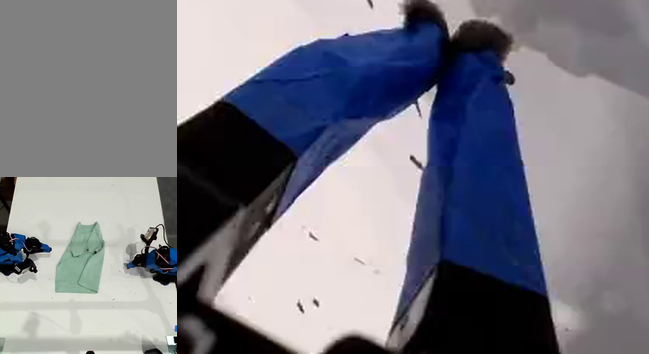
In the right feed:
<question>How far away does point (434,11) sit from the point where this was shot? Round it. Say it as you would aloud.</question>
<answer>Eighteen centimetres</answer>
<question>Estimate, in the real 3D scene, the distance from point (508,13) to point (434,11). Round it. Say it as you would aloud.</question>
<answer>Two centimetres</answer>
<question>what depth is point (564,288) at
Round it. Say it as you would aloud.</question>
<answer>Nineteen centimetres</answer>
